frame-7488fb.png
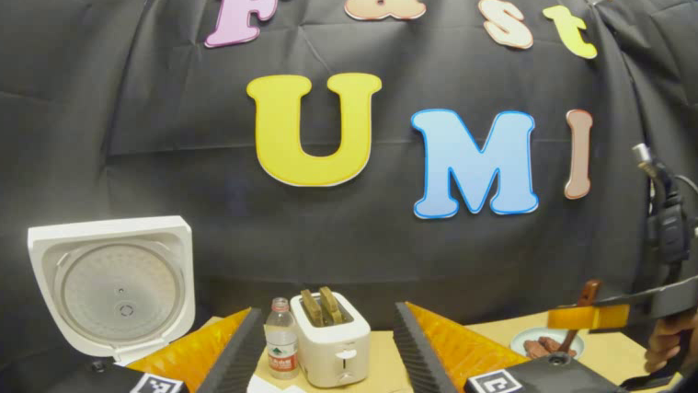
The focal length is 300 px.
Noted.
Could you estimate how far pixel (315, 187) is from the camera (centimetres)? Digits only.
76.9
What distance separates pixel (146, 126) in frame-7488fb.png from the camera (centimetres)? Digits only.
74.1
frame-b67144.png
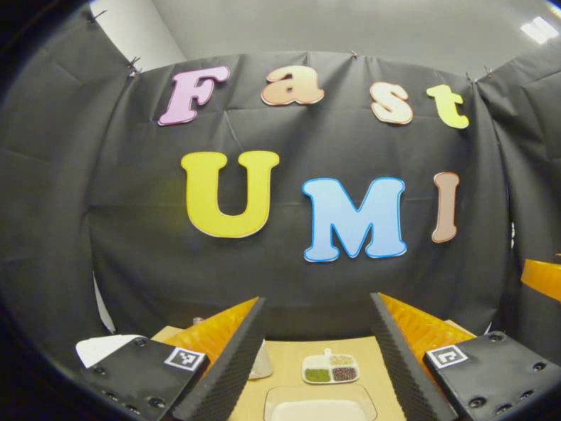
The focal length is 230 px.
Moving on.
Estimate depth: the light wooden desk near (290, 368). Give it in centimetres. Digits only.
52.8
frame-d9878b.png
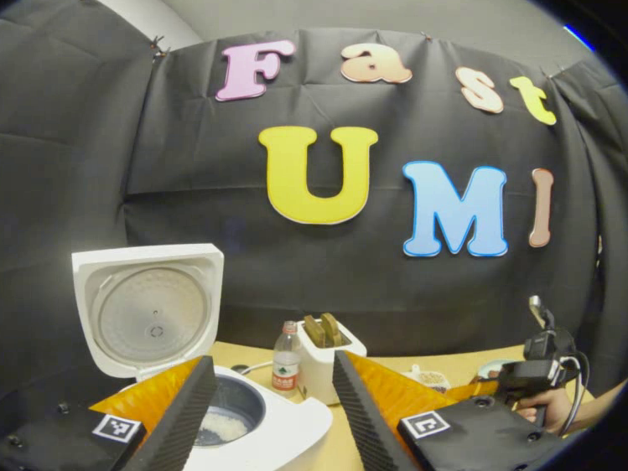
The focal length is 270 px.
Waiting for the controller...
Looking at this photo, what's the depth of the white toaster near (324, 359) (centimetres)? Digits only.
53.7
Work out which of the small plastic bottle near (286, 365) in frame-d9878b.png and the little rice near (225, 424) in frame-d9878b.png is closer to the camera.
little rice
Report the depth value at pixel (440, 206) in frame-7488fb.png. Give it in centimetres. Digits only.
77.6
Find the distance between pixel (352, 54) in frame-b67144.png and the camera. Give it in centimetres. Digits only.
67.2
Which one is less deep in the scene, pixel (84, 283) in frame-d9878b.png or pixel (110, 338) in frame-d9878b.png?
pixel (84, 283) in frame-d9878b.png
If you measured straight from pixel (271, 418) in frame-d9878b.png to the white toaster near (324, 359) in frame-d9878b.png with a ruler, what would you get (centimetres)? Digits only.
24.4
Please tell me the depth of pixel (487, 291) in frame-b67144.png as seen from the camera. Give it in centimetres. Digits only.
52.9
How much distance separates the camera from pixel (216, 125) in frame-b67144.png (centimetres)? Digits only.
67.0
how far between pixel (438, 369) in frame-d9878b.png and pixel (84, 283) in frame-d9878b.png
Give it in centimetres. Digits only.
94.3
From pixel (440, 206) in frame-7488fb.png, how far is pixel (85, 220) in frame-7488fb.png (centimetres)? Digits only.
105.3
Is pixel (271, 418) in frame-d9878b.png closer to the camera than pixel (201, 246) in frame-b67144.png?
Yes.
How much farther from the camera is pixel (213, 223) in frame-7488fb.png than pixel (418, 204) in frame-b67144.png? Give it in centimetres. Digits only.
11.1
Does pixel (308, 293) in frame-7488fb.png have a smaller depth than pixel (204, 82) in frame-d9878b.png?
Yes.
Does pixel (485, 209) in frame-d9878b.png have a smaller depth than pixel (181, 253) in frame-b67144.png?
No.
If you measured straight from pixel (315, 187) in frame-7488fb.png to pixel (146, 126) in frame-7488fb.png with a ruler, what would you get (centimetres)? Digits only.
59.1
